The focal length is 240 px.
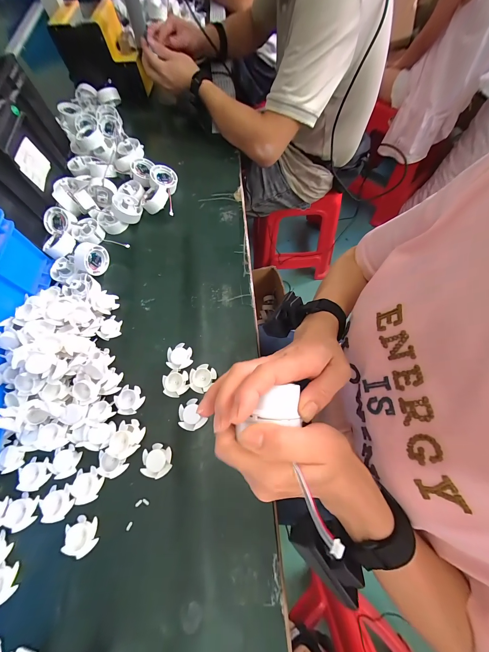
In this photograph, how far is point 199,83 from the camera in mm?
530

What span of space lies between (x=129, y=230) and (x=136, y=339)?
248 millimetres

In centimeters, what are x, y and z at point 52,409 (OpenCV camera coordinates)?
(-26.5, 11.5, 33.8)

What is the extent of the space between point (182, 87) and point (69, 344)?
1.961 ft

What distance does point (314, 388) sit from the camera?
8.03 inches

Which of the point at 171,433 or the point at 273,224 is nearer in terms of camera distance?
the point at 171,433

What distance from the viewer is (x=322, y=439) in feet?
0.563

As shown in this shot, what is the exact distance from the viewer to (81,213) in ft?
1.593

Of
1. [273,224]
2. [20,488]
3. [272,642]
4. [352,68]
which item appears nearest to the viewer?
[272,642]

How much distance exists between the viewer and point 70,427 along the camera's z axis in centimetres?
34.7

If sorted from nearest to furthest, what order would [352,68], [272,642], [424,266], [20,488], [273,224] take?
[424,266], [272,642], [20,488], [352,68], [273,224]

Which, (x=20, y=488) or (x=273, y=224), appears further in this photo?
(x=273, y=224)

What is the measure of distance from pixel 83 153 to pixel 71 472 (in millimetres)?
652

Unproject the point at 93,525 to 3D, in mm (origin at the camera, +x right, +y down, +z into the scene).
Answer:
(-193, 255, 313)

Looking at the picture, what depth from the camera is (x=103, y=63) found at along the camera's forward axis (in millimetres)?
589

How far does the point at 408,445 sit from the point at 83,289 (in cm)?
50.1

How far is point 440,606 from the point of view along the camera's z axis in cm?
21.0

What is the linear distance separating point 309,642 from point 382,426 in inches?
31.51

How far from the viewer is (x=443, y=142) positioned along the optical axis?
110.2 centimetres

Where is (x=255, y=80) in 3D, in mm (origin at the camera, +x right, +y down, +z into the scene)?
(51, -1096, 1094)

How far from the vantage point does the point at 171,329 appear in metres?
0.408

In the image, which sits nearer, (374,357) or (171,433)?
(374,357)

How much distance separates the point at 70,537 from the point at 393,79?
1918 mm
